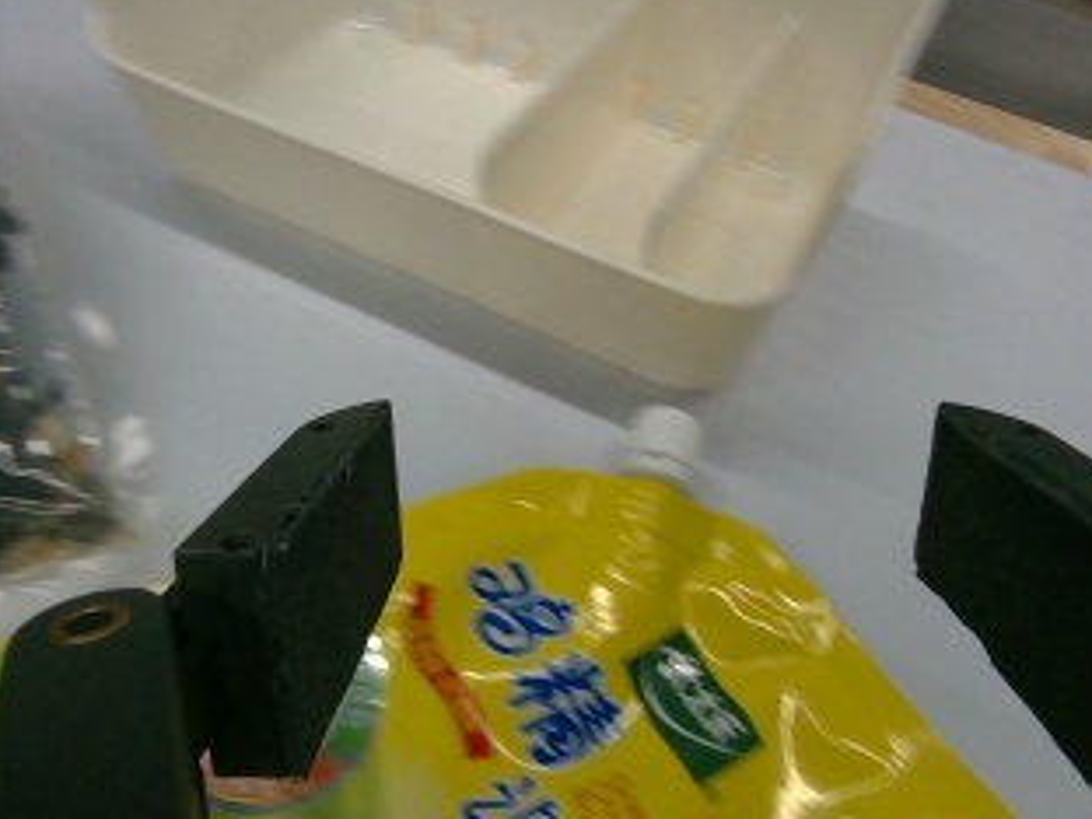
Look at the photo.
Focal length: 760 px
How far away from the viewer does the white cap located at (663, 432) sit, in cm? approximately 19.8 cm
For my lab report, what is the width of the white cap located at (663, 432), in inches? approximately 0.8 in
